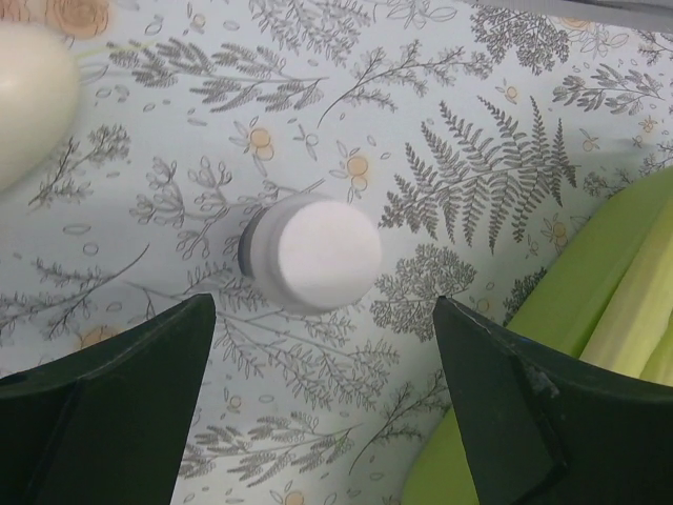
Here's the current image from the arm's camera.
**Question:** Is distance camera to the small bottle at pixel (x=317, y=258) smaller than 3 inches?
[A] No [B] Yes
**Answer:** A

**Question:** Which is the closer of the two, the surface at (x=120, y=192) or the surface at (x=529, y=149)?
[A] the surface at (x=120, y=192) [B] the surface at (x=529, y=149)
**Answer:** A

**Question:** Is it the case that the surface at (x=615, y=18) lies farther from the camera than the surface at (x=334, y=88)?
[A] No [B] Yes
**Answer:** B

**Question:** Camera distance of the surface at (x=189, y=27)?
[A] 4 inches [B] 8 inches
**Answer:** B

**Question:** From this vantage point, how far off is the surface at (x=417, y=377)?
[A] 5 inches [B] 10 inches [C] 3 inches
**Answer:** B

